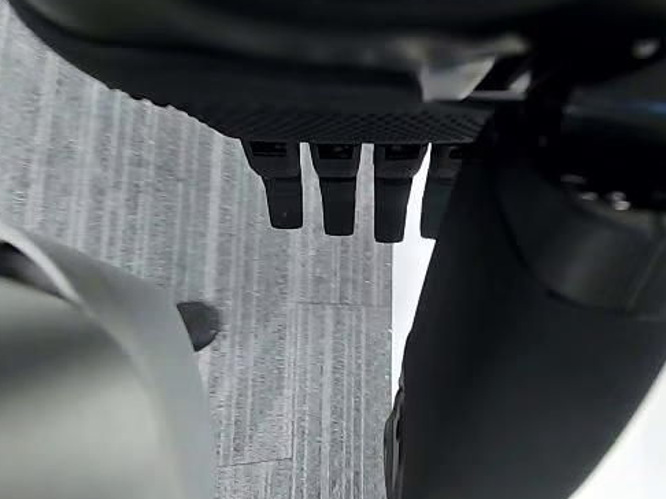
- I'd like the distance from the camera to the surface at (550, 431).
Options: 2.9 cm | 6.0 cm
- 6.0 cm
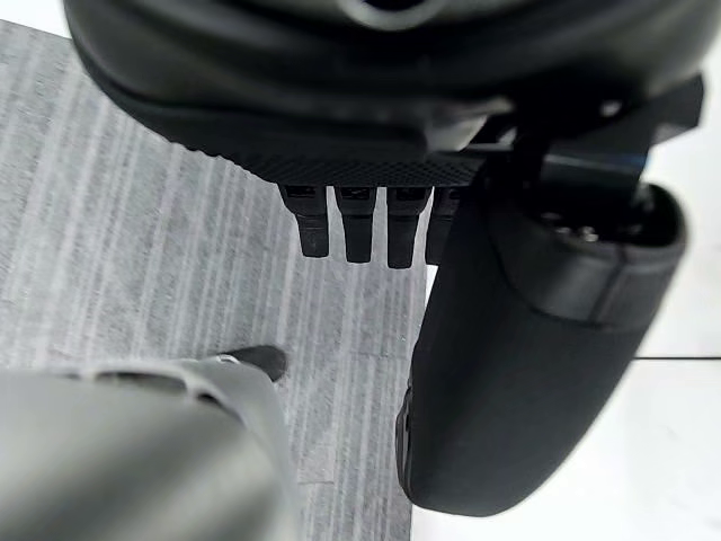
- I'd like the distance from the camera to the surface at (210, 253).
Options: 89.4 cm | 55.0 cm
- 55.0 cm
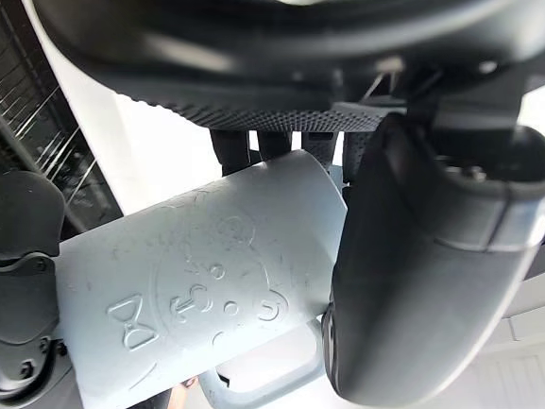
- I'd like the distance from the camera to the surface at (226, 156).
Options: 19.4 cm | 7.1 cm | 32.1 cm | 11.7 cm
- 11.7 cm
